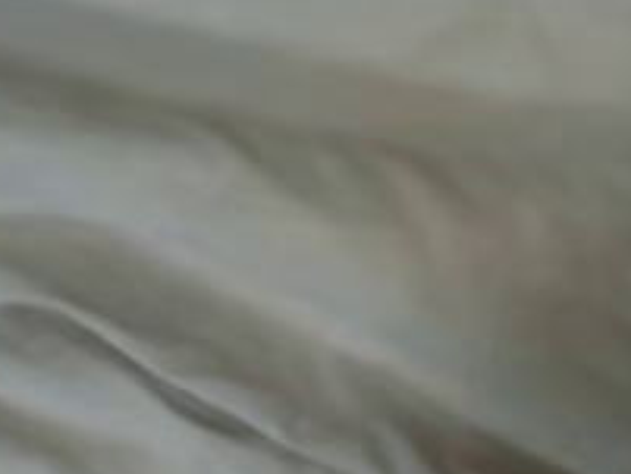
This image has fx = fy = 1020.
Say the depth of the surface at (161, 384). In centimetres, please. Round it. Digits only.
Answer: 30
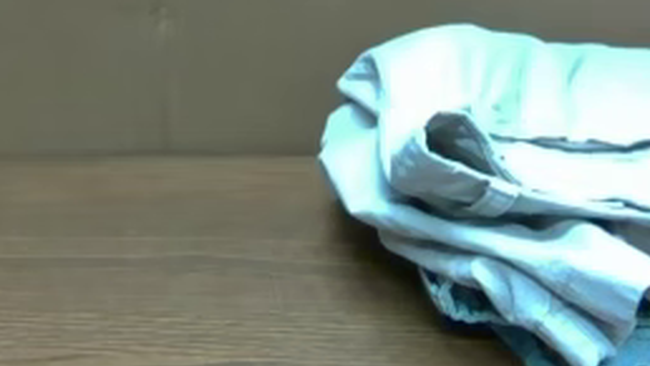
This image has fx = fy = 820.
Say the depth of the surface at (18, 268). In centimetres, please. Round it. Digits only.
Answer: 48
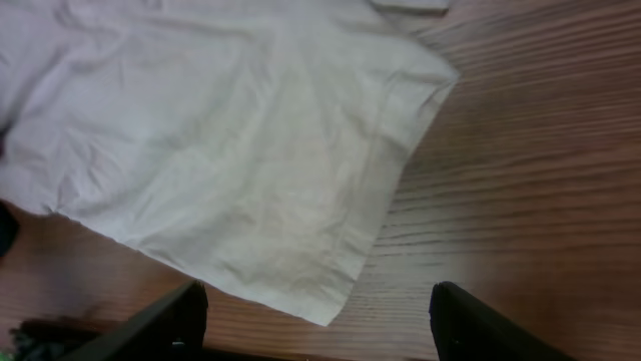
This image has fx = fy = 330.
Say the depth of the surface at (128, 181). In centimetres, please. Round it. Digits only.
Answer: 33
